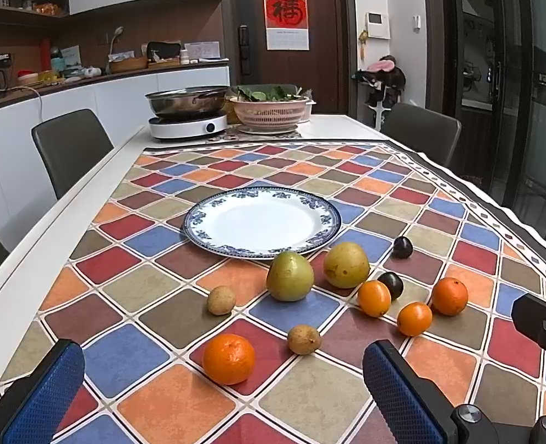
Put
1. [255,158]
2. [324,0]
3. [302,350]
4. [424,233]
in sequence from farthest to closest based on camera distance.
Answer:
[324,0] > [255,158] > [424,233] > [302,350]

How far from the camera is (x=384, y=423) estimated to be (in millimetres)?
205

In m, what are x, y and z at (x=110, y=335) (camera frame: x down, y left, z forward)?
(0.105, 0.148, 0.275)

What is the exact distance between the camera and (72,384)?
0.08 m

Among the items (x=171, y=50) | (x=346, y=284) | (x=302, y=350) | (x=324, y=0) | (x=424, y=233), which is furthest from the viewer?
(x=324, y=0)

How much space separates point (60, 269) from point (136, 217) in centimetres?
16.2

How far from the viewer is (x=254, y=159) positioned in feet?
2.53

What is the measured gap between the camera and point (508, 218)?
52.2 cm

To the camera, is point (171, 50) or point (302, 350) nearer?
point (302, 350)

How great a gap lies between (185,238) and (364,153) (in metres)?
0.57

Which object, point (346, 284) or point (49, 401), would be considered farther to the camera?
point (346, 284)

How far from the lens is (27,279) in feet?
1.13

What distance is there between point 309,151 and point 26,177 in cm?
110.7

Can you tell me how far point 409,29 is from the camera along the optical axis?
6.357 feet

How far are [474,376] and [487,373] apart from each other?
1.6 cm

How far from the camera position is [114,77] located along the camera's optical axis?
1.85m

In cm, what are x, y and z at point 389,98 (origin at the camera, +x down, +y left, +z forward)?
(-87.5, -85.2, 221.1)

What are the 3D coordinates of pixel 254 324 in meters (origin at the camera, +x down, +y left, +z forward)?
(0.094, 0.016, 0.303)

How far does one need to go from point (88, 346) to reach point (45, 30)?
2.48 metres

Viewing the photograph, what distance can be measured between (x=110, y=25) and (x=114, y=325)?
240.5cm

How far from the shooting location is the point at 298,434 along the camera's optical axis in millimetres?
200

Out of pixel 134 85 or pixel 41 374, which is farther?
pixel 134 85

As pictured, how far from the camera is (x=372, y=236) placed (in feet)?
1.48
